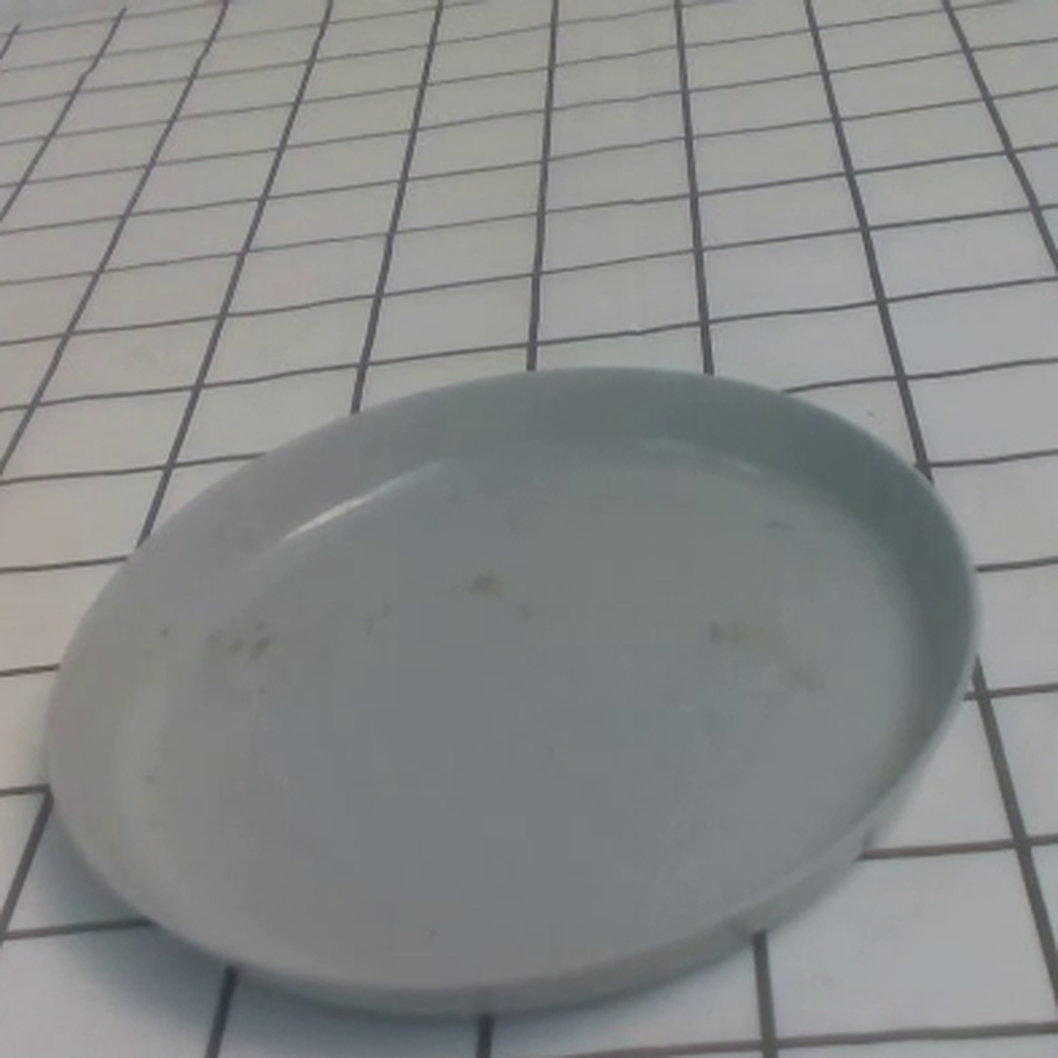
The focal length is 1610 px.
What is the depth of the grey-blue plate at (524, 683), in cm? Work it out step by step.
Physical span ≈ 18.3 cm
Edge pixels: (50, 751), (972, 636)
Span in pixels = √((972 - 50)² + (751 - 636)²) = 929 px
Depth = focal length × physical span / span in pixels = 1610 × 18.3 / 929 = 31.7 cm
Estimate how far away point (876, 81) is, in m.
0.543
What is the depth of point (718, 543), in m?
0.365
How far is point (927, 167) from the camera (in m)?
0.495
